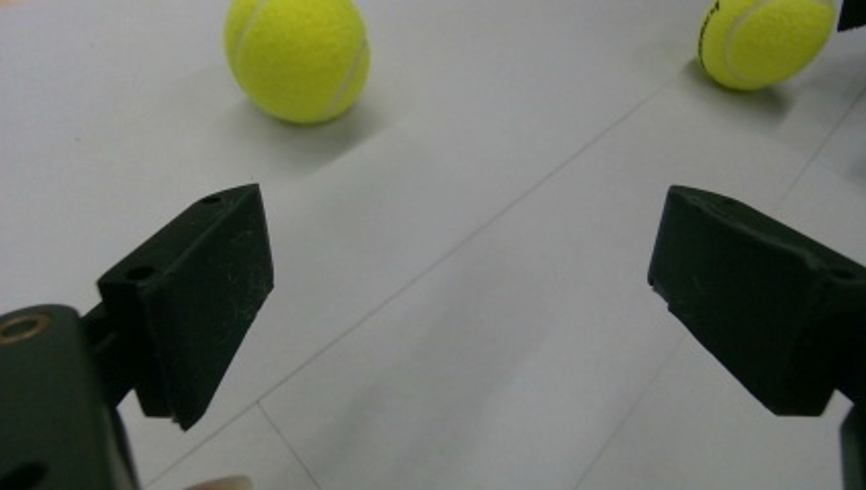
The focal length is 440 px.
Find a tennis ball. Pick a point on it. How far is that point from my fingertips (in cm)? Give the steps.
Where the fingertips would meet: at (452, 225), depth ≈ 10.8 cm
Tennis ball: at (297, 39), depth ≈ 18.3 cm
Ahead = object depth - fingertip depth = 18.3 - 10.8 = 7.5 cm
Right of the fingertips ≈ -6.1 cm
Down from the fingertips ≈ -8.1 cm
Distance = sqrt(ahead^2 + right^2 + down^2) = sqrt(7.5^2 + (-6.1)^2 + (-8.1)^2) = 12.6 cm
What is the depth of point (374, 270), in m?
0.18
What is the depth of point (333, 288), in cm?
17.6
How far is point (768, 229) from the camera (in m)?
0.07
